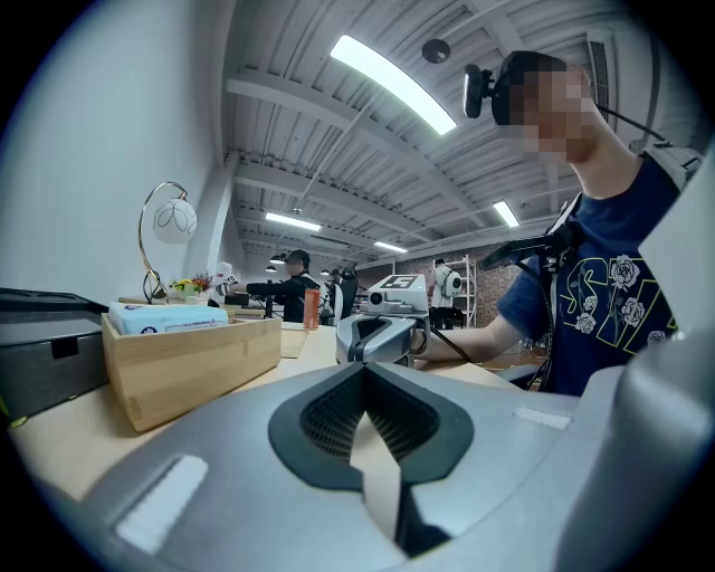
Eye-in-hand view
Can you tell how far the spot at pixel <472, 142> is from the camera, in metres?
About 1.646 metres.
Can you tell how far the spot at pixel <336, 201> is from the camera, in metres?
About 3.105 metres.
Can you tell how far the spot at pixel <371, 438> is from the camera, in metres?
About 0.124 metres.
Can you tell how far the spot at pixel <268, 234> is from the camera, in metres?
About 4.796 metres.
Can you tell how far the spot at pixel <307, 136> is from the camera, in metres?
About 1.869 metres.
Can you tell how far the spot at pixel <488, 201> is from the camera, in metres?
About 2.869 metres.
